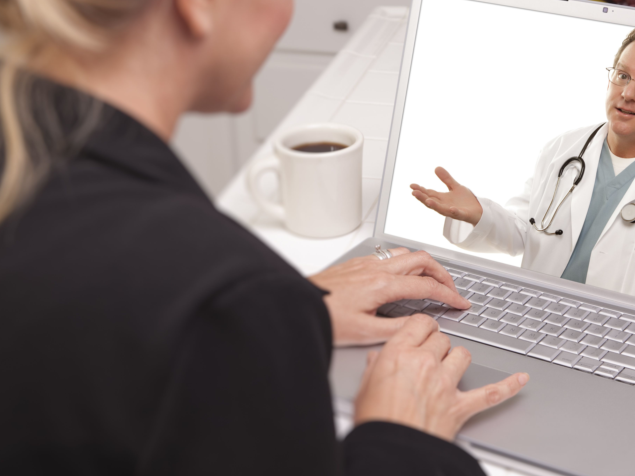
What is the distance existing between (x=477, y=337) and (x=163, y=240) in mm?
462

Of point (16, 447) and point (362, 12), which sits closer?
point (16, 447)

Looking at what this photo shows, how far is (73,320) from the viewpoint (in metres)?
0.44

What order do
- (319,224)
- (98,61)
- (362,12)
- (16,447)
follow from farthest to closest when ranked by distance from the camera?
(362,12), (319,224), (98,61), (16,447)

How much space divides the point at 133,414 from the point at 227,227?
114 mm

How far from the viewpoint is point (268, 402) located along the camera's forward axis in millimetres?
480

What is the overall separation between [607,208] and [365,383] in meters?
0.32

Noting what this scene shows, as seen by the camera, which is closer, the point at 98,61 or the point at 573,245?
the point at 98,61

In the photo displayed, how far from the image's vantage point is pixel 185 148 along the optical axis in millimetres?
2829

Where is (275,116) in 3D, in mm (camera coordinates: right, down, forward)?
(-126, -370, 2693)

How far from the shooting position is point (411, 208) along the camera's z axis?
102cm

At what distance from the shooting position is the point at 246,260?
48cm

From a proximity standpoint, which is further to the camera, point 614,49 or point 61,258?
point 614,49

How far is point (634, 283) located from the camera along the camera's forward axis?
0.87 m

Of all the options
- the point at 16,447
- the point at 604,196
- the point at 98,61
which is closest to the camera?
the point at 16,447

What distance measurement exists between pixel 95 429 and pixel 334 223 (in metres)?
0.67

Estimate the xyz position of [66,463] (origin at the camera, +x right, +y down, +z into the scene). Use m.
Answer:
(-0.12, 0.11, 0.44)

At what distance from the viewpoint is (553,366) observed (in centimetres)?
80

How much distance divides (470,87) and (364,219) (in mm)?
237

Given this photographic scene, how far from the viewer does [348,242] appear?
1.08m

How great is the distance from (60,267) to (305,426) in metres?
0.16

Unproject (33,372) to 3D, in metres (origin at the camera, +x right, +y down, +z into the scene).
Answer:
(-0.14, 0.07, 0.44)

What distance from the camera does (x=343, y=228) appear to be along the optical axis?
3.59 ft
